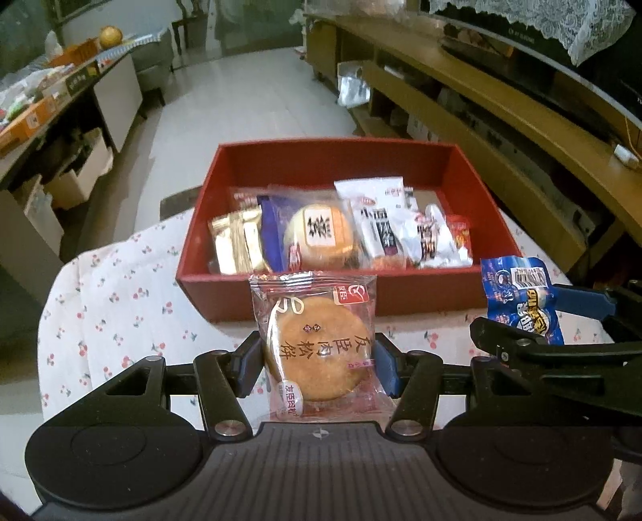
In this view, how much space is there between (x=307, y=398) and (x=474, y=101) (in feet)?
1.452

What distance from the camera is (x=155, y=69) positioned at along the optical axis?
1048 mm

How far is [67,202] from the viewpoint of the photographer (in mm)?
548

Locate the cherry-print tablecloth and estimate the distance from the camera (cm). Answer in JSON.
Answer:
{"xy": [120, 305], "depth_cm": 25.7}

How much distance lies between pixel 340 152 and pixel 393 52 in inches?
15.29

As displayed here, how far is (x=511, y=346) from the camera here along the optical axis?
0.112 m

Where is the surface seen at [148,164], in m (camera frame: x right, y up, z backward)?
(-0.622, 0.388, -0.903)

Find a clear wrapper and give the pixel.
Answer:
[317, 341]

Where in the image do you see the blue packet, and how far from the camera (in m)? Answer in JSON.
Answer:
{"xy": [521, 301], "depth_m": 0.144}

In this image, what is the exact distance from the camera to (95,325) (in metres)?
0.240

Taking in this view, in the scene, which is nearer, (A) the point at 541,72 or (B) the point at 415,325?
(B) the point at 415,325

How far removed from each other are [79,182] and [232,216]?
62.5cm

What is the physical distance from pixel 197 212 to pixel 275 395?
0.570ft

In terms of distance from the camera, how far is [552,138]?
262 mm

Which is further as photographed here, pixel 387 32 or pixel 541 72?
pixel 387 32

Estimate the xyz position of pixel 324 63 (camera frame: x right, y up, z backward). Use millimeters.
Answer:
(18, 893, -1058)

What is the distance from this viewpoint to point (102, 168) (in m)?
0.667

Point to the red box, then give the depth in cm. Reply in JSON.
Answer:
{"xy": [224, 295], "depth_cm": 21.7}

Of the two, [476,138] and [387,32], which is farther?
[387,32]

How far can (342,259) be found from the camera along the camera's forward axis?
0.230 m

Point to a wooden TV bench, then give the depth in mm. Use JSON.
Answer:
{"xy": [502, 103], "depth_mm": 313}

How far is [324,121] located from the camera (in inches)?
40.90
